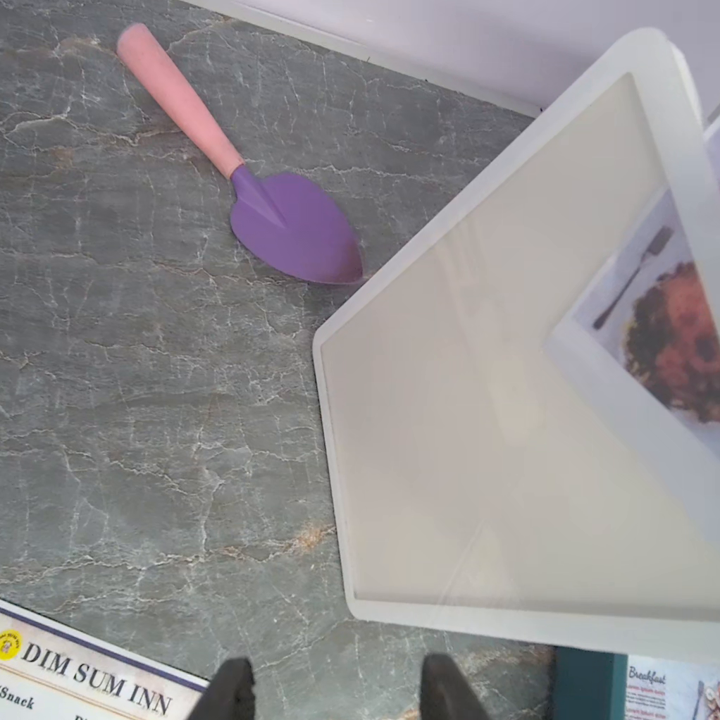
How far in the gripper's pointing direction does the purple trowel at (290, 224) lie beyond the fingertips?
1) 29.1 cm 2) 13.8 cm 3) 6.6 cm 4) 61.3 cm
1
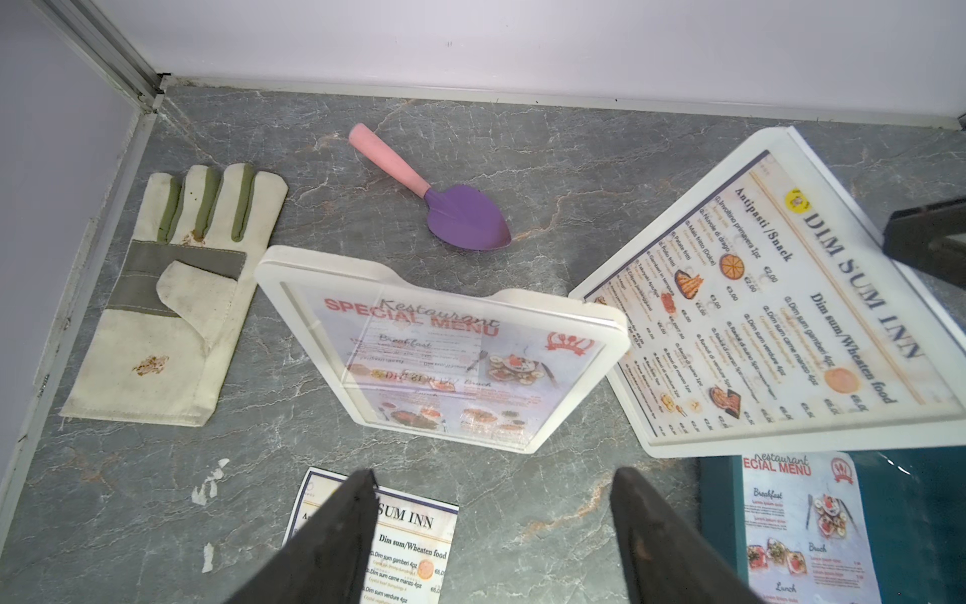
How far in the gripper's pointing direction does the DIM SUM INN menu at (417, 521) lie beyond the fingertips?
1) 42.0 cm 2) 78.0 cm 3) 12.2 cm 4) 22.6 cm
3
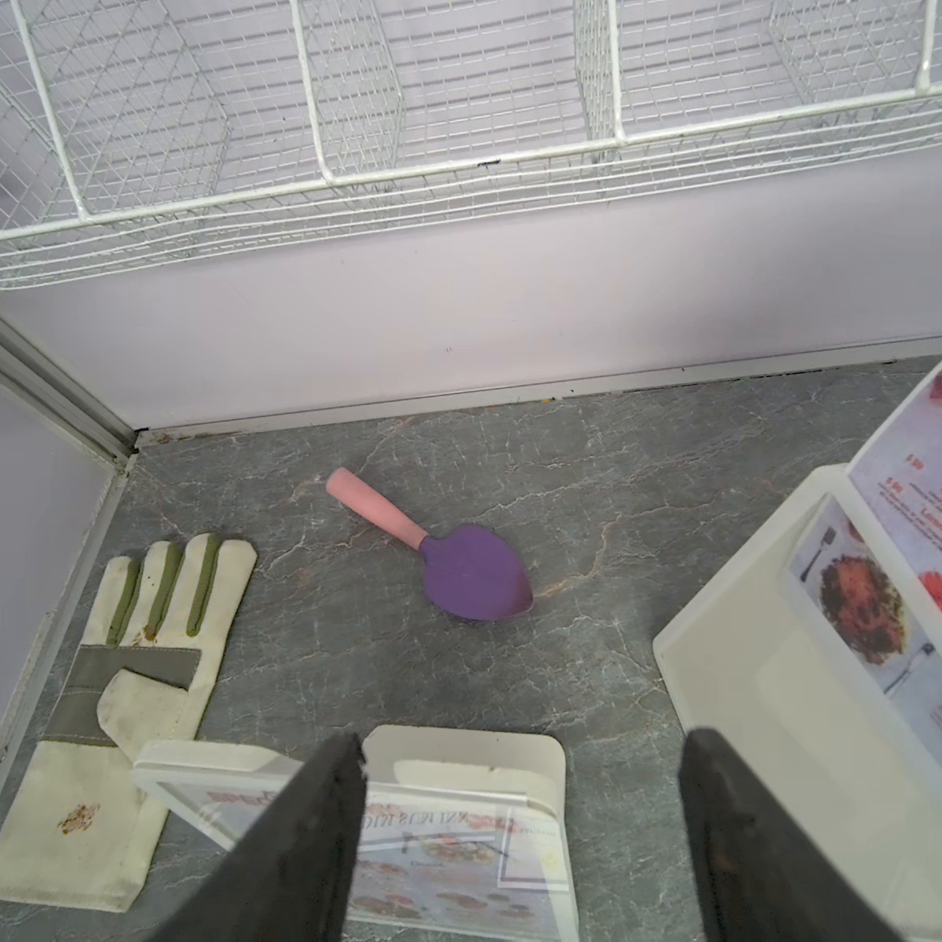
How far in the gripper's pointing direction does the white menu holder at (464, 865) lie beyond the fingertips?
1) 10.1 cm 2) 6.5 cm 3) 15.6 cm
2
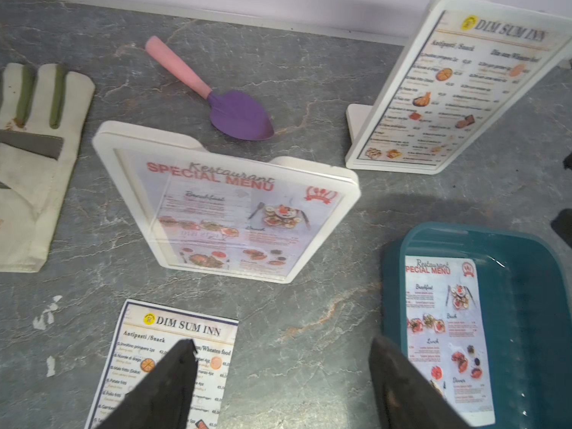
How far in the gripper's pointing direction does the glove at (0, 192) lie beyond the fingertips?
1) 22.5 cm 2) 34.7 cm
1
